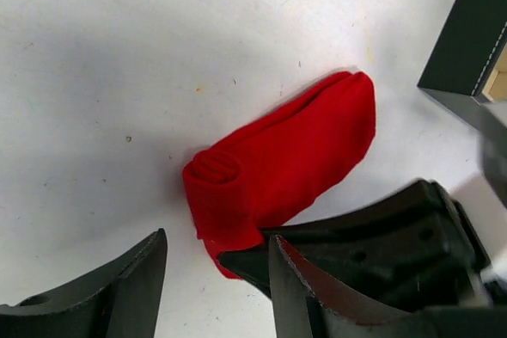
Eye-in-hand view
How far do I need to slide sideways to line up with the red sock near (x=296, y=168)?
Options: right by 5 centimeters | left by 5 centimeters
right by 5 centimeters
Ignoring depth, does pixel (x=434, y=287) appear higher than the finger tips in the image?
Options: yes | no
no
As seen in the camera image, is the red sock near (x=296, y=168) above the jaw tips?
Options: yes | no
yes
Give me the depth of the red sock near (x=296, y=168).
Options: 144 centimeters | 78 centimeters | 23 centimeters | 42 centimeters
23 centimeters
